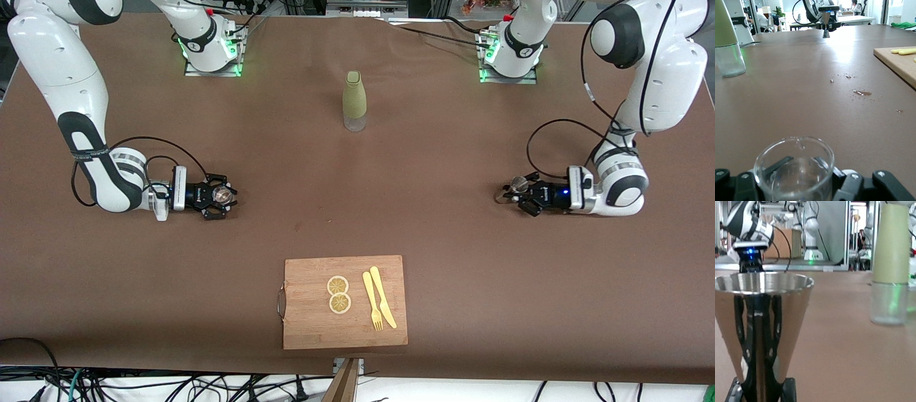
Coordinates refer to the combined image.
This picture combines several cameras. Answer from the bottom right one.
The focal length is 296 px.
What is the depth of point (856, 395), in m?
0.303
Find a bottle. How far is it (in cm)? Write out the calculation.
Location: (890, 264)
Opposite edges: (888, 324), (893, 205)
Span in pixels = √((893 − 888)² + (324 − 205)²) = 119 px
Actual span ≈ 22.9 cm
Depth = focal length × actual span / span in pixels = 296 × 22.9 / 119 = 57.0 cm
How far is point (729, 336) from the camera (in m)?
0.114
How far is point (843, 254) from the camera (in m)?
2.591
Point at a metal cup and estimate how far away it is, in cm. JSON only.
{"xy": [758, 323], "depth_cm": 10.6}
